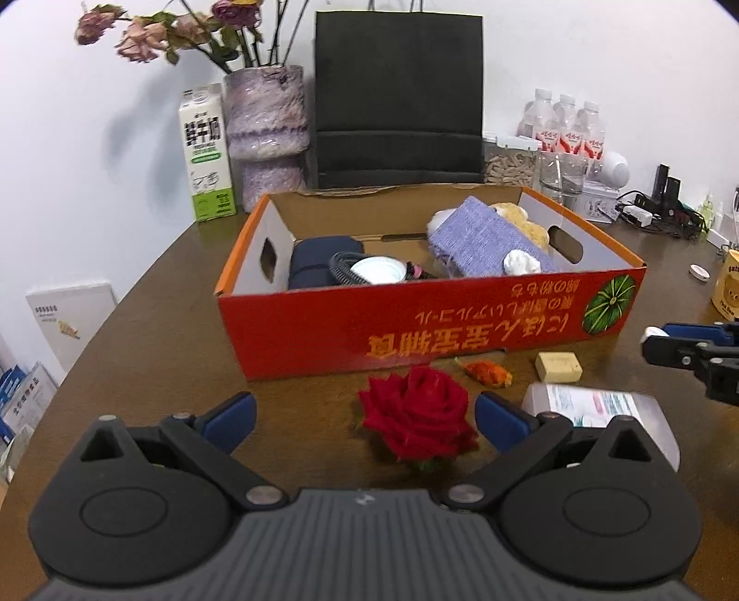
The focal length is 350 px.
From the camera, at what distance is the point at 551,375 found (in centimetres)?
21.2

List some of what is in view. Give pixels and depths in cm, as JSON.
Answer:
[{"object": "red box", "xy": [430, 323], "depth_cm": 21.3}]

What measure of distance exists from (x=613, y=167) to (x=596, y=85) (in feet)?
0.604

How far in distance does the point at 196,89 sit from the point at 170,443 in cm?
58.3

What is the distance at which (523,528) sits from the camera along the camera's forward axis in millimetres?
46

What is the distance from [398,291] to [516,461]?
0.134m

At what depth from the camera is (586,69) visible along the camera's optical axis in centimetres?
46.7

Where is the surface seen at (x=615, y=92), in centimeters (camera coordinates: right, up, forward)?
(54.1, 47.0, 48.6)

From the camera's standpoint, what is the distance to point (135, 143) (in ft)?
1.732

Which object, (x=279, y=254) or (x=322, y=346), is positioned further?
(x=279, y=254)

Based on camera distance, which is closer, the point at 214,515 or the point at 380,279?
the point at 214,515

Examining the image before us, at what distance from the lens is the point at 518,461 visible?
2.77 inches

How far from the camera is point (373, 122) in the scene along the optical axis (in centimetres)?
46.0

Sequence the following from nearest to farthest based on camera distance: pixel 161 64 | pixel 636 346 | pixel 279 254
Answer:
1. pixel 636 346
2. pixel 279 254
3. pixel 161 64

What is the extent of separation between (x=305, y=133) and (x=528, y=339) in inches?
17.37

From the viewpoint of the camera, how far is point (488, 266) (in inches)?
11.06

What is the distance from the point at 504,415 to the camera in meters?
0.113

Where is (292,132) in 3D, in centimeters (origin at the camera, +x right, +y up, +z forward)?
(-11.1, 26.5, 46.3)
